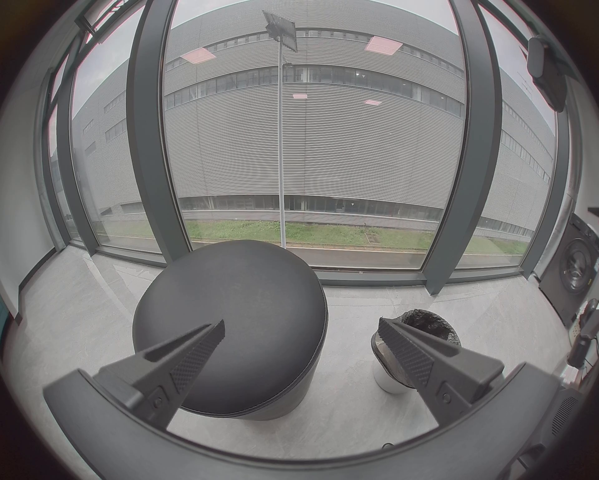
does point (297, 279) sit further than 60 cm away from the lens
no
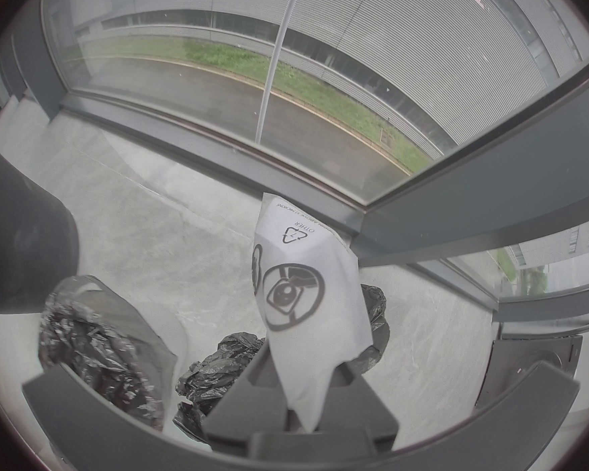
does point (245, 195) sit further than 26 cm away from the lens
yes
